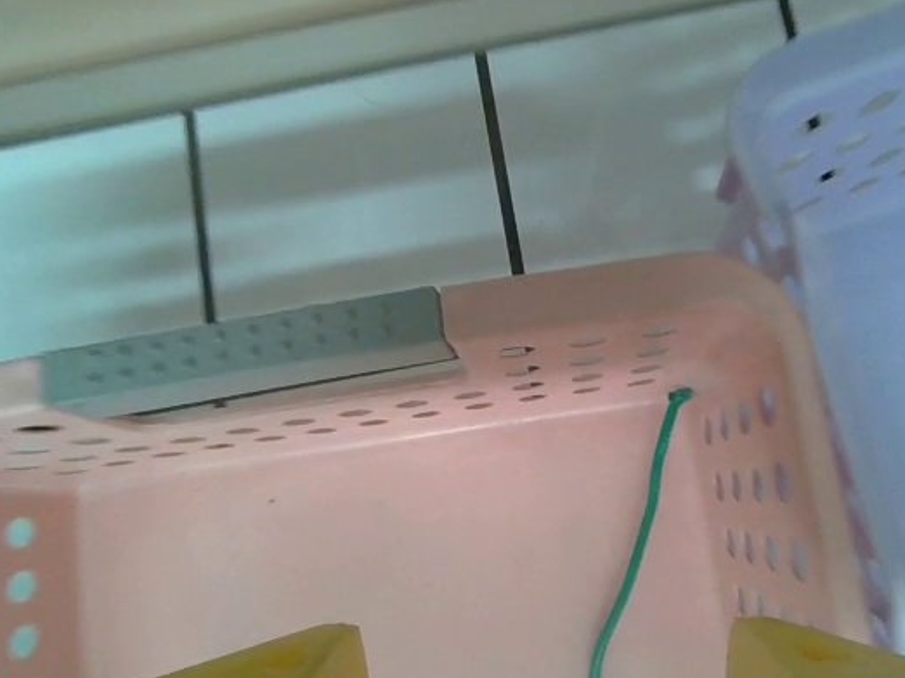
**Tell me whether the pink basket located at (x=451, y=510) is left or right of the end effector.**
left

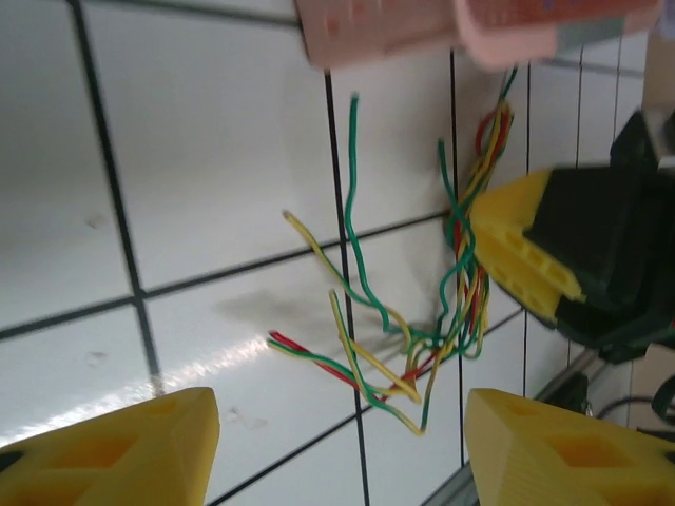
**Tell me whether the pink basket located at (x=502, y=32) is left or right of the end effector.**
right

